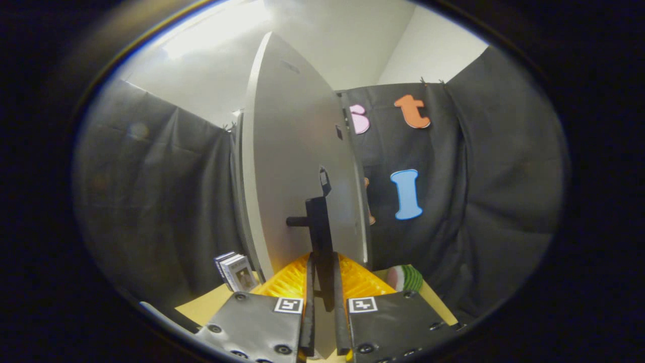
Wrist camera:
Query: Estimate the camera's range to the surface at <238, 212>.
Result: 107.5 cm
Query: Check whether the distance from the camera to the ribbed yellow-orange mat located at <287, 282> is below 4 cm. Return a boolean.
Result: false
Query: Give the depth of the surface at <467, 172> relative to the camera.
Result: 69.8 cm
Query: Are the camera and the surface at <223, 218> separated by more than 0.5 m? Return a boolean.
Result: true
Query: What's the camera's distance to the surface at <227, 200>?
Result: 103.1 cm
